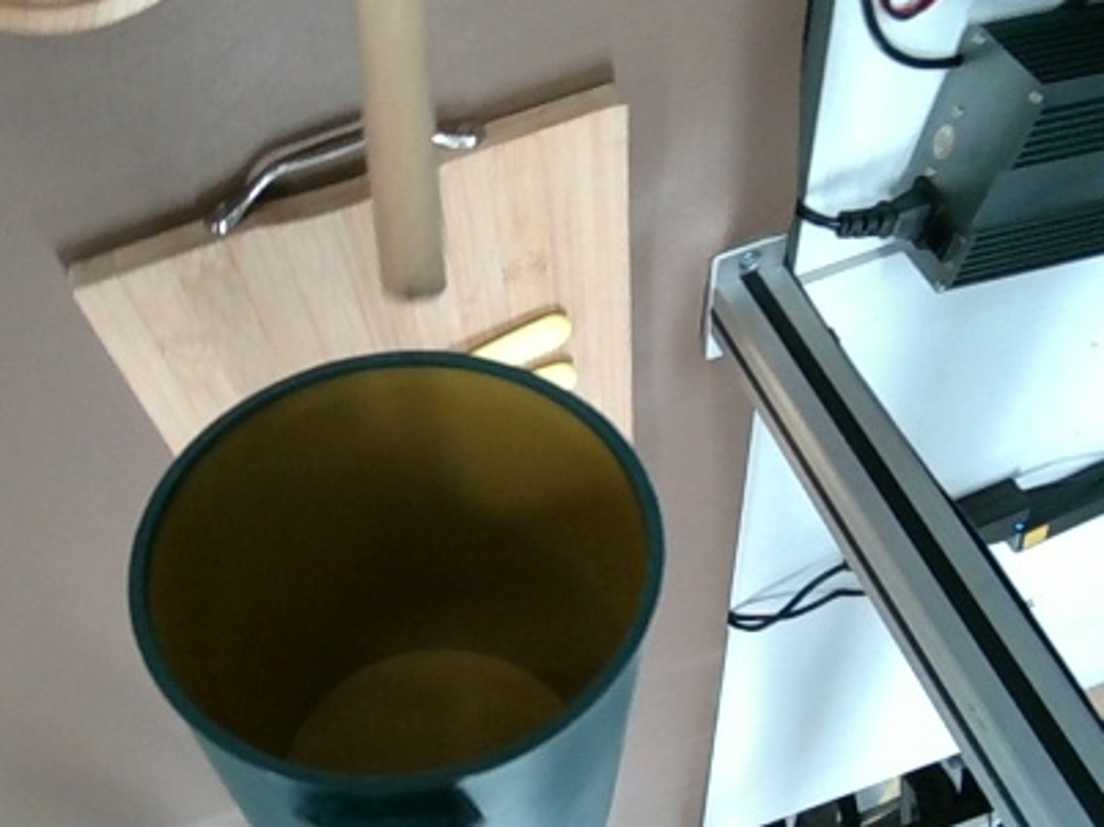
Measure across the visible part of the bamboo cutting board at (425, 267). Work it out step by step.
Actual span ≈ 25.1 cm
Edges: (72, 280), (627, 260)
Span in the image = √((627 - 72)² + (280 - 260)²) = 555 px
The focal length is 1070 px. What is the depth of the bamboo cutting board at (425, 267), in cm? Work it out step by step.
Depth = focal length · actual span / span in the image = 1070 · 25.1 / 555 = 48.4 cm
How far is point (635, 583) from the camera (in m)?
0.169
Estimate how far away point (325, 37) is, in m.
0.388
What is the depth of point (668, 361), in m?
0.605
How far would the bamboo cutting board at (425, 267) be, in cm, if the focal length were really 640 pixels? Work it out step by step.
Depth = focal length · actual span / span in the image = 640 · 25.1 / 555 = 28.9 cm
